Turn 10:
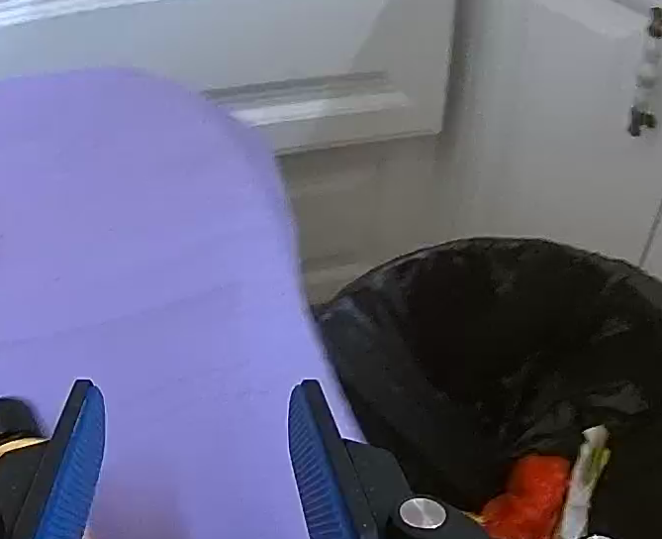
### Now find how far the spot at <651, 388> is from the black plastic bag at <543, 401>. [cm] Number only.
8.5

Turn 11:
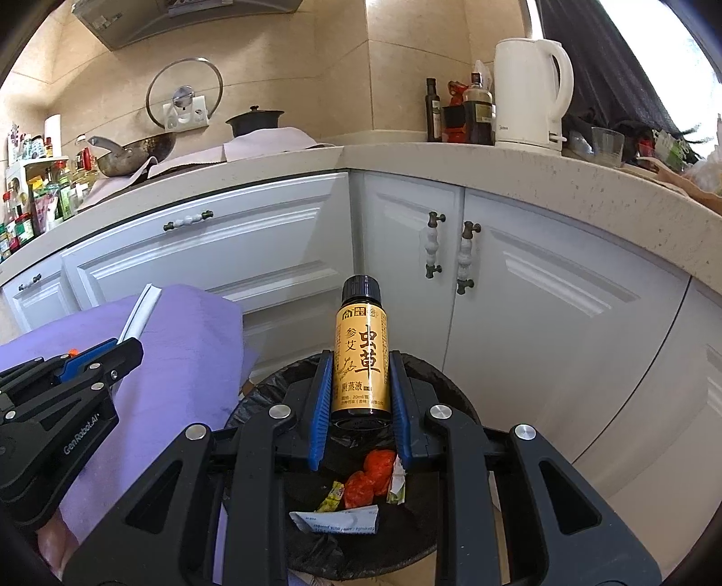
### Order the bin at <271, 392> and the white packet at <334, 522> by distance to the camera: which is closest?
white packet

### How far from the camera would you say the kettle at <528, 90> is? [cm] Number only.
35.5

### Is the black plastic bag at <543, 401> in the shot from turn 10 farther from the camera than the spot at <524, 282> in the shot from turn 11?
yep

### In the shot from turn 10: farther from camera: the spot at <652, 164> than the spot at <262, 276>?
yep

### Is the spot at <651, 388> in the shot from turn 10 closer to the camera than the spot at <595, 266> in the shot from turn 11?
nope

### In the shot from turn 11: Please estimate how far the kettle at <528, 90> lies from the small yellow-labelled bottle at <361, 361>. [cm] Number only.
57.6

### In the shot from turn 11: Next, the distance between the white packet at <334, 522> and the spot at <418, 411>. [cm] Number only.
27.2

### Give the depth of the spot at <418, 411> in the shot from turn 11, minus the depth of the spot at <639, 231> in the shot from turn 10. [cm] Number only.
-47.3

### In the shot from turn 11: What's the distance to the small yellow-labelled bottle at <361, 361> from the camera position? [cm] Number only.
10.6

